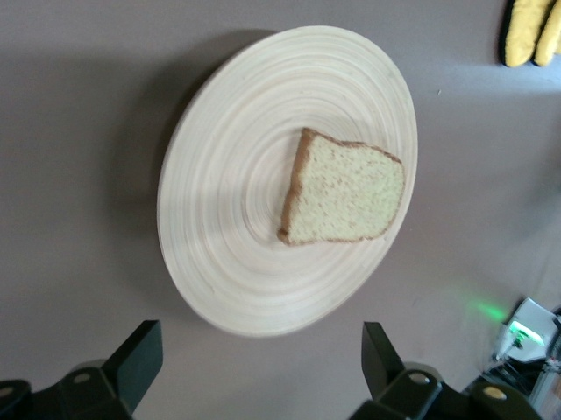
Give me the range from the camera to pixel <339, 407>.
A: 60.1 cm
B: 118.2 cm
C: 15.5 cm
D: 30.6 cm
A
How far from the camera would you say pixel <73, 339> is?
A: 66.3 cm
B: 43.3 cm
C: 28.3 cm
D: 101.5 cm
C
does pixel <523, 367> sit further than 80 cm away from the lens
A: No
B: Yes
B
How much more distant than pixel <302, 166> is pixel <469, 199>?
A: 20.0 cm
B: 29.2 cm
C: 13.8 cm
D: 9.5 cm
B
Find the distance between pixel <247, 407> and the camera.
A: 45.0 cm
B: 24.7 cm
A
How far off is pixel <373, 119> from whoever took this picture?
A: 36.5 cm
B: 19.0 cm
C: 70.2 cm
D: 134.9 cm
A
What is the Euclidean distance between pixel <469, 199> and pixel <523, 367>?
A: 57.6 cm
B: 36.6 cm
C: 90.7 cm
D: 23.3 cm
C
